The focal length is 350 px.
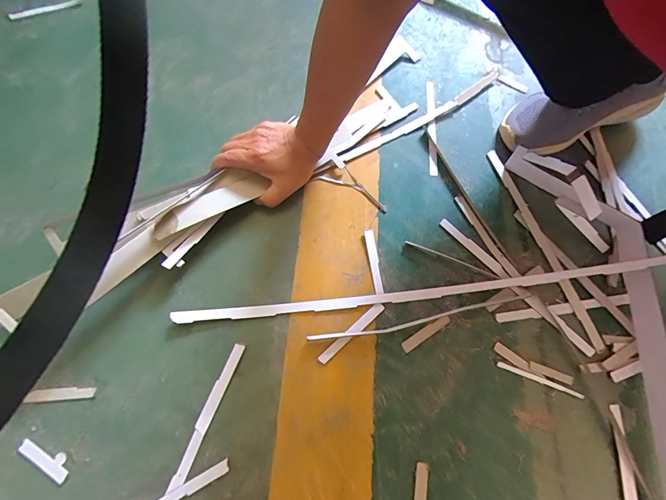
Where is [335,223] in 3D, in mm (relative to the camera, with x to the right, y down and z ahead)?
(4, -35, 470)

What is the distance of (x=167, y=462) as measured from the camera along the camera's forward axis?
0.361 metres

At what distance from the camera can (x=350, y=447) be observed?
1.231 ft

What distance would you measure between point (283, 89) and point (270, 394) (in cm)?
43.0

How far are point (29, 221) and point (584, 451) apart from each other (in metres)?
0.710

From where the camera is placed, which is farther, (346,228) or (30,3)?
(30,3)

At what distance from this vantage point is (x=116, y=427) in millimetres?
375

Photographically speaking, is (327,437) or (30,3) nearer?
(327,437)

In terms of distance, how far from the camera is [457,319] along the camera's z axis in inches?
16.62

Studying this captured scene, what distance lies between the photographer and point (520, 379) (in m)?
0.402

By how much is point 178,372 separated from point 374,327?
22.9 centimetres

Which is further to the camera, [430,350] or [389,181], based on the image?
[389,181]

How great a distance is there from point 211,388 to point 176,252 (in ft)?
0.525

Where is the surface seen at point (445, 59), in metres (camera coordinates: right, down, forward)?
(0.183, -0.310, 0.574)

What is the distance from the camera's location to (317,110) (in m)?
0.417

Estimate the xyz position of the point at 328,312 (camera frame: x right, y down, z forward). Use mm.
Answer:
(-5, 75, 425)

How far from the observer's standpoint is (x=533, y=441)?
381mm

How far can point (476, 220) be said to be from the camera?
1.545 feet

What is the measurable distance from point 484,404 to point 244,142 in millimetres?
418

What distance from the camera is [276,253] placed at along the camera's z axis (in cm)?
45.9

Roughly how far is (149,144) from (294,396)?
400mm
